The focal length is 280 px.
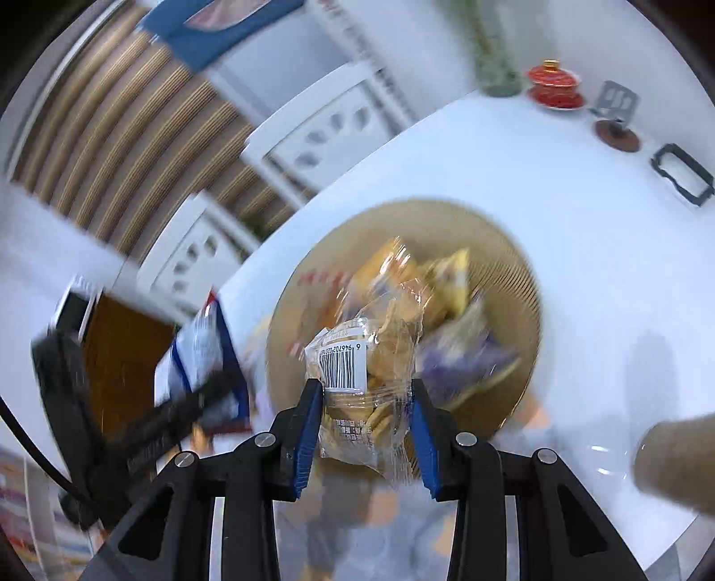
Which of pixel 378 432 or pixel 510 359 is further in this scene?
pixel 510 359

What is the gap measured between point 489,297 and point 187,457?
0.227m

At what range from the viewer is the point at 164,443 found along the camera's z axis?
0.114m

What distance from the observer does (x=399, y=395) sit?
0.110 meters

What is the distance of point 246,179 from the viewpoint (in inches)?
56.27

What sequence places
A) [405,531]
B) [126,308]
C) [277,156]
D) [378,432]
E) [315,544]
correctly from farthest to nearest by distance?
1. [126,308]
2. [277,156]
3. [315,544]
4. [405,531]
5. [378,432]

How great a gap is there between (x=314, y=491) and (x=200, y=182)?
170.0 cm

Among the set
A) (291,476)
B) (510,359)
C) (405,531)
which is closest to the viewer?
(291,476)

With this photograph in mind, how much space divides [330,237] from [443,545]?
345 millimetres

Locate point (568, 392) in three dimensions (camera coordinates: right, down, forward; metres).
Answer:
(0.187, 0.068, 0.187)

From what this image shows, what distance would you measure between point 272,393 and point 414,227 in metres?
0.225

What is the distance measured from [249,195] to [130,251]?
919 millimetres

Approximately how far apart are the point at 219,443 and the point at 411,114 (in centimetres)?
84.9

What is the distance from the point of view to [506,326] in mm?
193

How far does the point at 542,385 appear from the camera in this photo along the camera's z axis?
0.665 ft

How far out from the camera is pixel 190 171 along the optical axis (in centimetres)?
123.6

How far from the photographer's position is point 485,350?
188 mm

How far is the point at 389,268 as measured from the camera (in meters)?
0.228

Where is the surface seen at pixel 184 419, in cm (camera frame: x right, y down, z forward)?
(-10.1, 6.0, 12.9)

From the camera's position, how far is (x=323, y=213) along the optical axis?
480 millimetres

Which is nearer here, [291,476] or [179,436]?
[291,476]

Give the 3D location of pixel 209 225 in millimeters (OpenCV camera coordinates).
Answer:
(-394, -238, 626)

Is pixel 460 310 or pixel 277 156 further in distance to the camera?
pixel 277 156
